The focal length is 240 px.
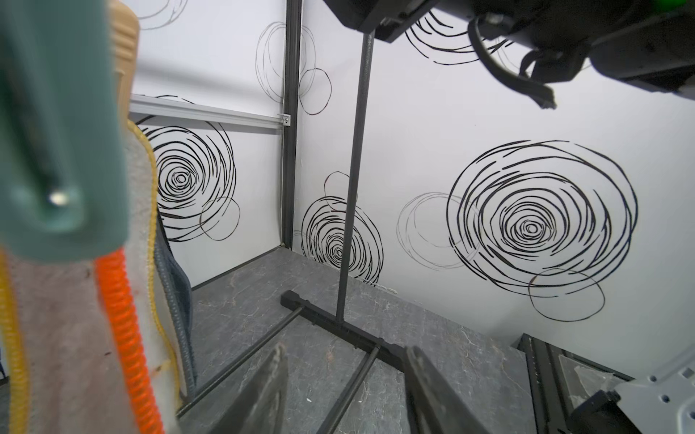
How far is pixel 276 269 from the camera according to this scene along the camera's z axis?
0.701 metres

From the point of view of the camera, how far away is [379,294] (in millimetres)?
649

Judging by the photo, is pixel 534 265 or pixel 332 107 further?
pixel 332 107

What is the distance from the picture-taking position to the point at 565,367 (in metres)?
0.483

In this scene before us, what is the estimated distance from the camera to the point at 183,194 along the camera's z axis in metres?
0.583

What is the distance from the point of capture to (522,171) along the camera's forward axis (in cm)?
49.7

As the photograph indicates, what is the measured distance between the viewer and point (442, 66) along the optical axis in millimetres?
525

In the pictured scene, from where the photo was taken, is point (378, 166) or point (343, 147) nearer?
point (378, 166)

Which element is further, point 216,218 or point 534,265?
point 216,218

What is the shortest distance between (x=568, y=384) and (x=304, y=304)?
1.727ft

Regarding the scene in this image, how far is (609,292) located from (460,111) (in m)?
0.443

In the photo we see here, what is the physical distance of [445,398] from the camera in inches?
2.58

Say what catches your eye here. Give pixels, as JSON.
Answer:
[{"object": "teal peg", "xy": [57, 150]}]

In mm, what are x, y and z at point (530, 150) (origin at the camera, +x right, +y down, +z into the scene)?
(369, -130, 483)

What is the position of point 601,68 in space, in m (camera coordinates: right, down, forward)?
(0.162, -0.090, 0.153)

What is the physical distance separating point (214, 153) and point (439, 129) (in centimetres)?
55.6

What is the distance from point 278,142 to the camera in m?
0.782

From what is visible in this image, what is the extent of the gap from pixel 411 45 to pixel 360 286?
0.565 m
